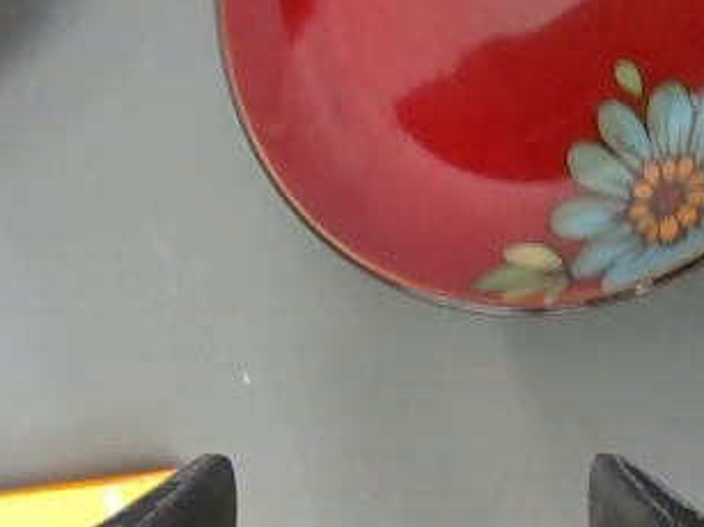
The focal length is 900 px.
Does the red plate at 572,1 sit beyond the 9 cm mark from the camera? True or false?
True.

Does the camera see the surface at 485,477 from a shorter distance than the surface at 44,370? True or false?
True.

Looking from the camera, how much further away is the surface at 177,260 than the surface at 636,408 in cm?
6.9 cm farther.

